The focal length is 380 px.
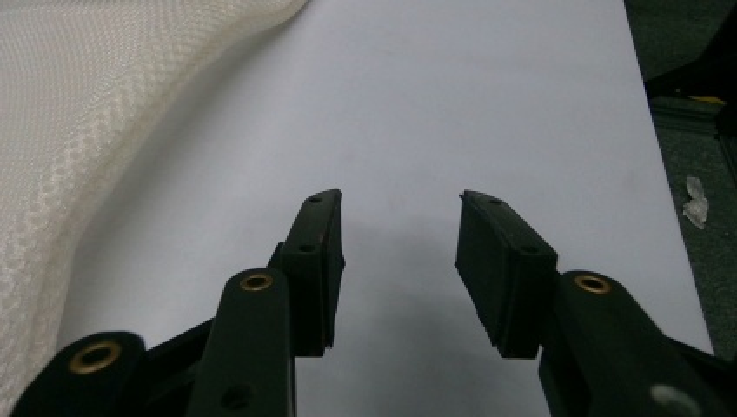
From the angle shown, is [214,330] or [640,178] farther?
[640,178]

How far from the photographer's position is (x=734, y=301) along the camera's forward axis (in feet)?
2.74

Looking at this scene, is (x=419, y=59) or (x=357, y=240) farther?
(x=419, y=59)

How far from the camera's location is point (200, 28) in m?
0.18

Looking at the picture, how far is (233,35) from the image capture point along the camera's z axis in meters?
0.19

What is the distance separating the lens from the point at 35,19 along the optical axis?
20.7 centimetres

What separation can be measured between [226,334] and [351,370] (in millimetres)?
64

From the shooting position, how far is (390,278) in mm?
131

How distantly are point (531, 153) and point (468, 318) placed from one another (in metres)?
0.08

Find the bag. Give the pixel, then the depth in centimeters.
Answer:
(96, 112), 13.8 centimeters

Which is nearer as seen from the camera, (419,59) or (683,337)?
(683,337)

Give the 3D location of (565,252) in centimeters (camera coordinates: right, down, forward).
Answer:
(7.1, 1.5, 13.3)

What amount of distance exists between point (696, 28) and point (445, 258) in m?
1.89

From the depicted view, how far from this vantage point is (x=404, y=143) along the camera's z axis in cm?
16.5

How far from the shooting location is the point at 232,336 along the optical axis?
0.198 ft

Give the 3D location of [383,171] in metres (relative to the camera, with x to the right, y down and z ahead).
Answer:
(0.007, -0.016, 0.157)

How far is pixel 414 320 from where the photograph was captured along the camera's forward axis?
123 millimetres

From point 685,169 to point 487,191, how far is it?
1230mm
